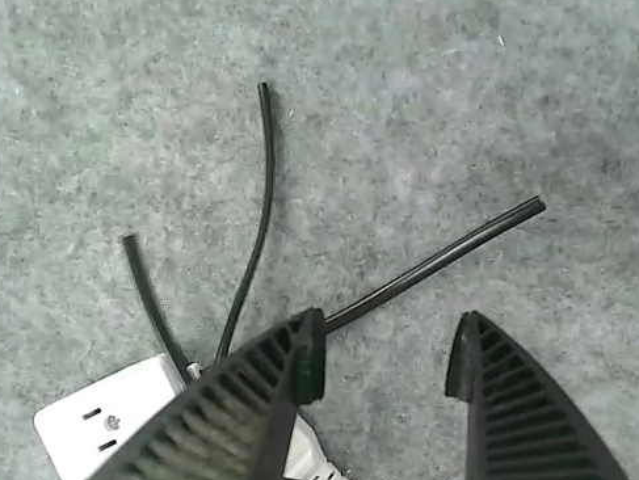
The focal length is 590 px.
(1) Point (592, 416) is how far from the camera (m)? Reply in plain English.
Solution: Point (592, 416) lies at roughly 0.193 m from the camera.
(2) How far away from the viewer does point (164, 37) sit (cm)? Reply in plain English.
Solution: From the lens, point (164, 37) is about 22.0 cm away.
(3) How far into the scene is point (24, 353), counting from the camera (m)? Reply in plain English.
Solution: Along the camera's viewing axis, point (24, 353) is 0.240 m out.
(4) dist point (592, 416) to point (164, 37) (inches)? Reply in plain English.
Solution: Going straight from point (592, 416) to point (164, 37) covers 7.9 in.
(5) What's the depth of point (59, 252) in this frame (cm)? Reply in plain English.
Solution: The z-distance from the camera to point (59, 252) is 23.4 cm.
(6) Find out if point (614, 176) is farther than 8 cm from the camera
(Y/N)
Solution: Y
